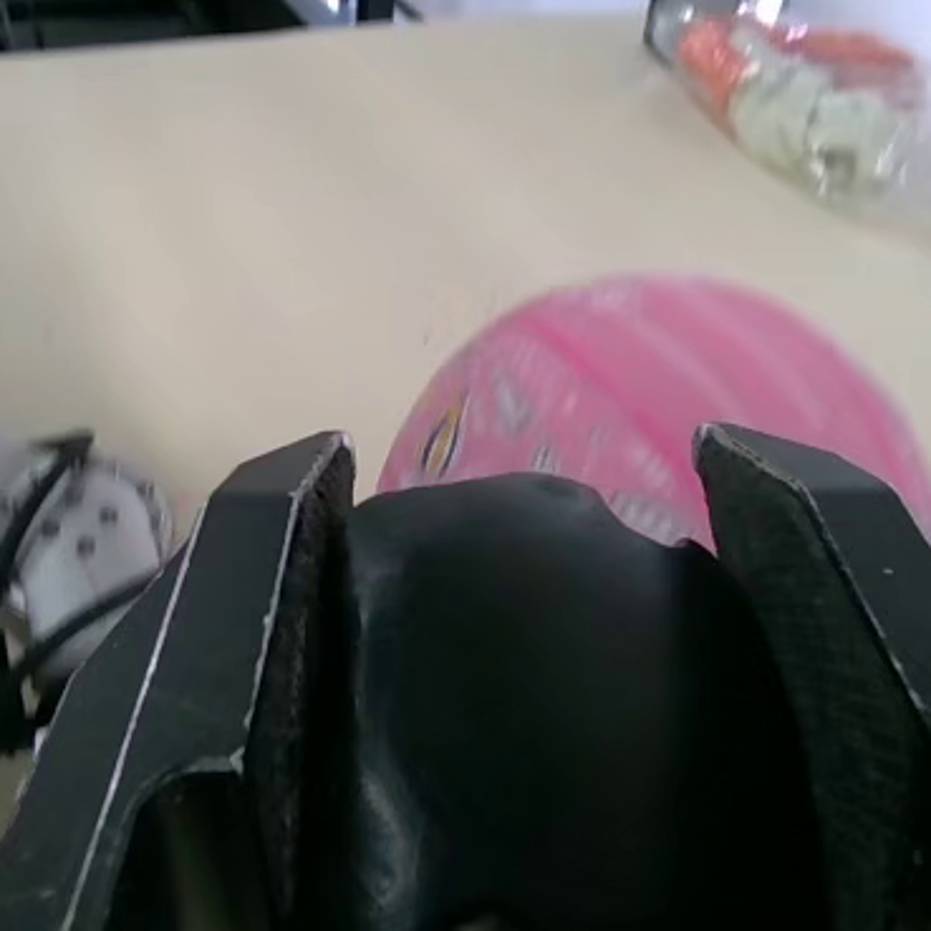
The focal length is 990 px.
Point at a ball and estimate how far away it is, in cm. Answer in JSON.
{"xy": [669, 392], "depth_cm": 26.2}
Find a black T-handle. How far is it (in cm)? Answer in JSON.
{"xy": [536, 722], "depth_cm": 6.9}
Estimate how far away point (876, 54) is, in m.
0.758
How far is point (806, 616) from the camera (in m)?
0.071
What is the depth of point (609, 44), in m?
0.895
